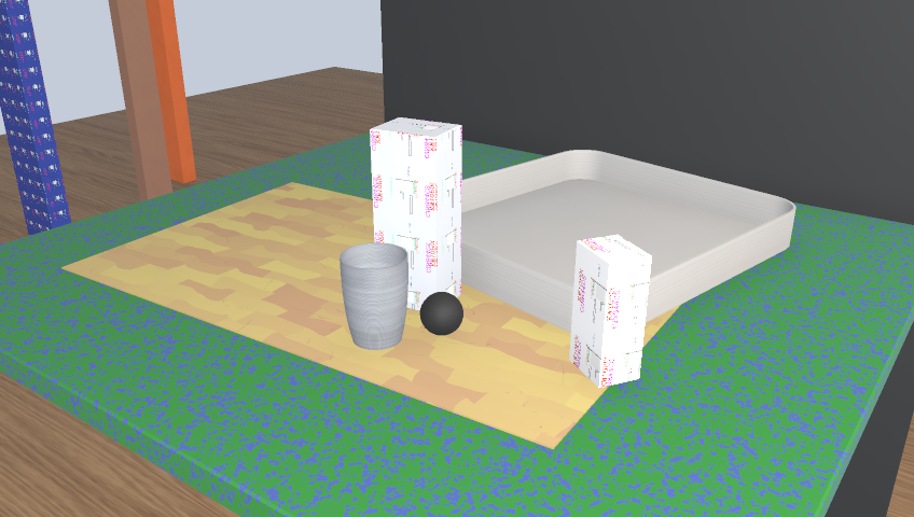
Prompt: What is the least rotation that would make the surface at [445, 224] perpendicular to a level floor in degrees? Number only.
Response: 0

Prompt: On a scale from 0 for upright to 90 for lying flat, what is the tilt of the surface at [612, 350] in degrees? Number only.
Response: 0

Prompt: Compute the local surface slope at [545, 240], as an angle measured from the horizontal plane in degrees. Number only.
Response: 0

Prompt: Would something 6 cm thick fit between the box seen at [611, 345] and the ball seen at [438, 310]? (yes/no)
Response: yes

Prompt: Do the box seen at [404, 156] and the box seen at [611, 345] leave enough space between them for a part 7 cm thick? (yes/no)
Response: yes

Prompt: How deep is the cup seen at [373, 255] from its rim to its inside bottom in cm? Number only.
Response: 8

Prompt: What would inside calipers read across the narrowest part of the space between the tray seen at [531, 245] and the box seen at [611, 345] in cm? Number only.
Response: 3

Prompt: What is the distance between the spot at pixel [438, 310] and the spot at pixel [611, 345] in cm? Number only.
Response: 16

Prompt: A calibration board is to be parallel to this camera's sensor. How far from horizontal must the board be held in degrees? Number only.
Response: 67

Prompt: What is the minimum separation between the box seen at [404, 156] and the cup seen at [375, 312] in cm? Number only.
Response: 3

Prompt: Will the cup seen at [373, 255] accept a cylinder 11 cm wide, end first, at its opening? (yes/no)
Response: no

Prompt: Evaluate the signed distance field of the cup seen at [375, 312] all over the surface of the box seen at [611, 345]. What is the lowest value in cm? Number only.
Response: 14

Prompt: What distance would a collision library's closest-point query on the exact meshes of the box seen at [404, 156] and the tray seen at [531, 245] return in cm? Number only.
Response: 2

